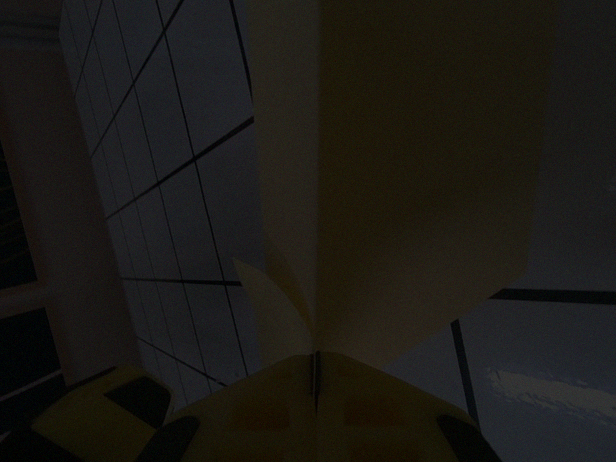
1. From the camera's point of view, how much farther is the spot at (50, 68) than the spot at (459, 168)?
51.2 cm.
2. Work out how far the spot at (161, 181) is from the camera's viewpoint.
36.9 cm.
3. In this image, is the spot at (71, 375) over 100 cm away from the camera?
No.
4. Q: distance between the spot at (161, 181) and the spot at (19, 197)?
38.0 cm.
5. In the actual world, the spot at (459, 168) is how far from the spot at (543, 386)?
7.7 cm.
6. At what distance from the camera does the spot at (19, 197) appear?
59.0 cm.
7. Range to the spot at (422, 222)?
11.3 cm.
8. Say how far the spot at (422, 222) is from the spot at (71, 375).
68.3 cm.
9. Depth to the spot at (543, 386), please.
12.3 cm.
